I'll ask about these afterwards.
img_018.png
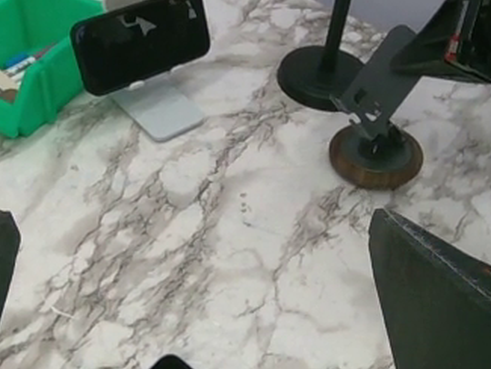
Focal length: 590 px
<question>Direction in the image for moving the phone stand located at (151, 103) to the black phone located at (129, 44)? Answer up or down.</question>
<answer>Up.</answer>
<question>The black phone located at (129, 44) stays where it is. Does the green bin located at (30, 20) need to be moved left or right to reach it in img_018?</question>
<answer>Right.</answer>
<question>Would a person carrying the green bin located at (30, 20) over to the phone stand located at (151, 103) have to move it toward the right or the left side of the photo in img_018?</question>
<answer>Right.</answer>
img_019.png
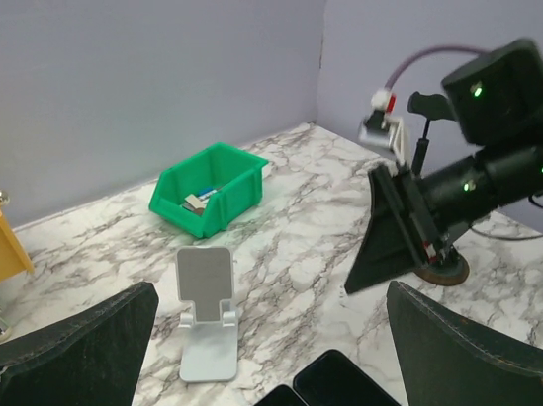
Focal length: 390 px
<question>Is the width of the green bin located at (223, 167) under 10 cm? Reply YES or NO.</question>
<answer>NO.</answer>
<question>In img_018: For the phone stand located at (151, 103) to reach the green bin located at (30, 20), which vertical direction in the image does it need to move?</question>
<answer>Up.</answer>
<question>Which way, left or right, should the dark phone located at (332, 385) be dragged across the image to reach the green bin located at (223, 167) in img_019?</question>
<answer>Left.</answer>
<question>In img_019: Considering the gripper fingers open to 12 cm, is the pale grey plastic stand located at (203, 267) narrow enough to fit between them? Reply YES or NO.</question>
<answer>YES.</answer>
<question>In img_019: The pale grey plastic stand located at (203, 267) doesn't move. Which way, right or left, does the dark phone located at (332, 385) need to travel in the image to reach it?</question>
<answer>Left.</answer>
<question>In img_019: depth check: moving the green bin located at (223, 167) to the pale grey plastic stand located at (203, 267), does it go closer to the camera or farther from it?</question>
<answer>Closer.</answer>
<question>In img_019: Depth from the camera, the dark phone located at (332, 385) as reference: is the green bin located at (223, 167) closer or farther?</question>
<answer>Farther.</answer>
